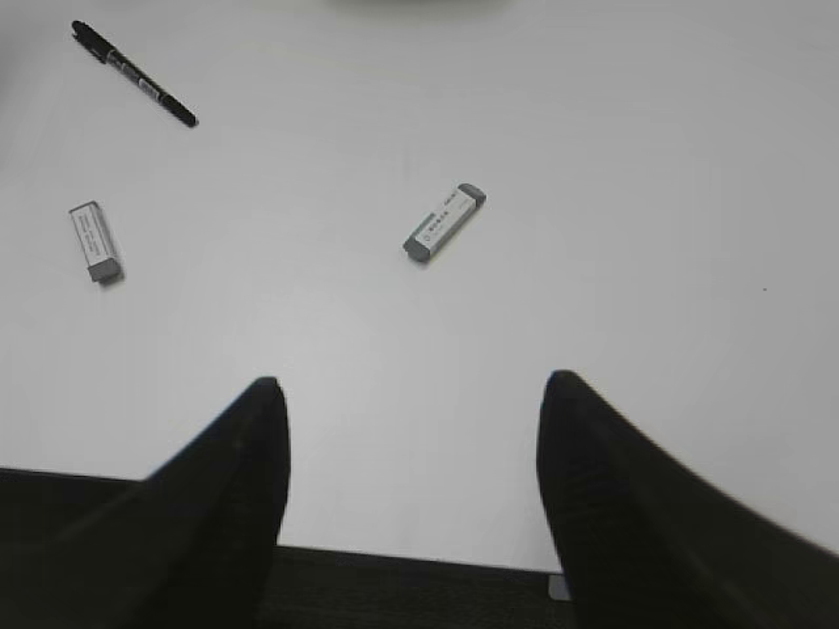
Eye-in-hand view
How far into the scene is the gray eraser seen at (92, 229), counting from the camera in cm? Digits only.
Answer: 38.9
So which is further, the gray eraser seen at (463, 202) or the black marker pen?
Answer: black marker pen
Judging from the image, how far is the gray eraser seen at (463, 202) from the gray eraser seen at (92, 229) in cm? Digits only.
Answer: 22.3
